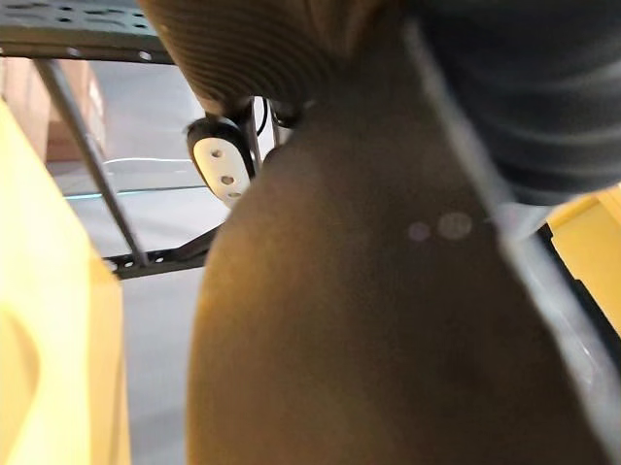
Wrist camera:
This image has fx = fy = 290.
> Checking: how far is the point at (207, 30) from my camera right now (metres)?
0.063m
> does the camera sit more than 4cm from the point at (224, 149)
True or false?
true
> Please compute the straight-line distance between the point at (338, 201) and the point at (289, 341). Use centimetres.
3.2cm
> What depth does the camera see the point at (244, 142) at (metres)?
0.102m
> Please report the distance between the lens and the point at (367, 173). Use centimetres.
6.1cm
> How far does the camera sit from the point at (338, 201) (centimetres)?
6.3cm
